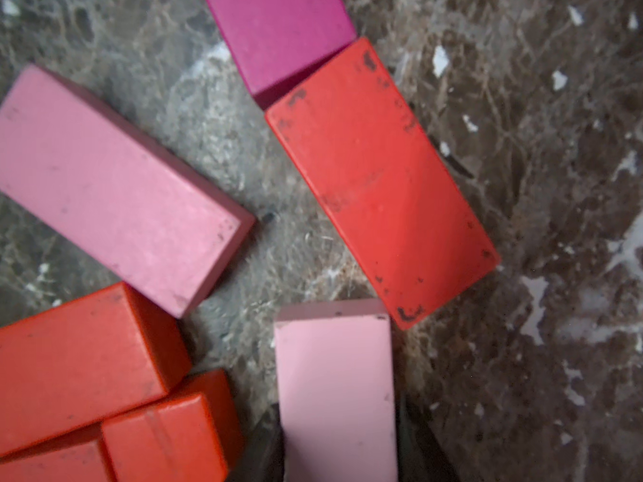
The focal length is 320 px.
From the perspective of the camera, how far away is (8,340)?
8.6cm

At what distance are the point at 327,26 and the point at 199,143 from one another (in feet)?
0.149

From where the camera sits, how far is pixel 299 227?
0.094 metres

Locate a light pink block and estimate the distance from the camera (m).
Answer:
(336,401), 0.082 m

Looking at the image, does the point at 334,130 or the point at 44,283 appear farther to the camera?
the point at 44,283

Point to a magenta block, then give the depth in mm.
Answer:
(271,8), 74 mm

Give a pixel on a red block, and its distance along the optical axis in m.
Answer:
[380,177], 0.077 m

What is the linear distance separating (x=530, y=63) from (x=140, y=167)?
106 millimetres

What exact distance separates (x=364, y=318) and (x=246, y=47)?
0.217 ft

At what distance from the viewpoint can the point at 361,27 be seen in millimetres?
87

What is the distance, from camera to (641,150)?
8.6cm

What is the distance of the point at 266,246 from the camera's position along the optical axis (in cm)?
9.5

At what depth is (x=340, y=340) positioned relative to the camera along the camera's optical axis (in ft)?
0.261

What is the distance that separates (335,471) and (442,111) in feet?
0.311

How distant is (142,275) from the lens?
82mm

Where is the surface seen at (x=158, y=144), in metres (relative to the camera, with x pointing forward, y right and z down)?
(0.093, -0.046, -0.025)

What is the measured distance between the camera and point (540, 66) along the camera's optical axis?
86mm

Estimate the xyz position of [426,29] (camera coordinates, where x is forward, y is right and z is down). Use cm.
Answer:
(8.6, 2.9, -5.4)

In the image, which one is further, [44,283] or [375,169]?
[44,283]
